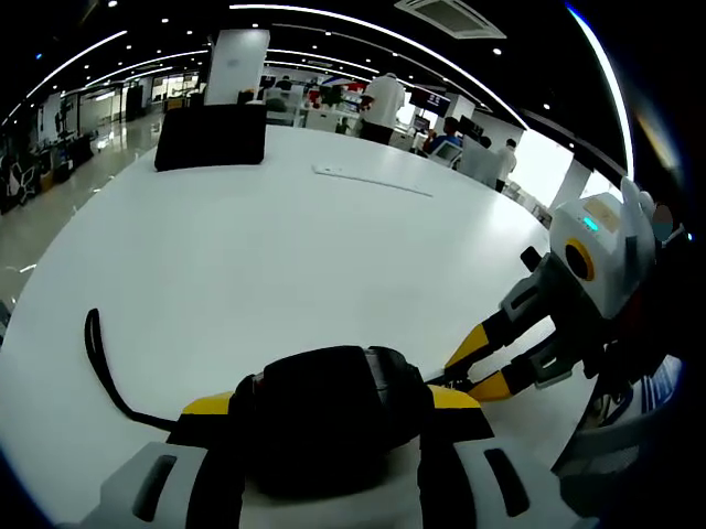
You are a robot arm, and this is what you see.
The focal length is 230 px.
1. how far is it point (297,201) to the tape measure located at (331,412)
Report lengths in cm. Answer in a sentence.
From point (297,201) to the tape measure located at (331,412) it is 29.6 cm.
2. What is the depth value of point (182,250)? Report lengths in cm. Answer in a sentence.
Seen from the camera, point (182,250) lies at a depth of 19.8 cm.
3. Please report the distance between the lens and the tape measure located at (331,412). Report lengths in cm. Answer in a sentence.
By my estimate, the tape measure located at (331,412) is 6.5 cm from the camera.
4. Need the farther of point (256,205) and point (483,106) from the camera. Answer in a sentence.
Comparing point (483,106) and point (256,205), the more distant object is point (483,106).
5. What's the depth of point (297,201) in this frame? Report lengths in cm. Answer in a sentence.
The camera is separated from point (297,201) by 31.3 cm.
6. is point (408,272) further away than 10 cm from cam
True or false?
true
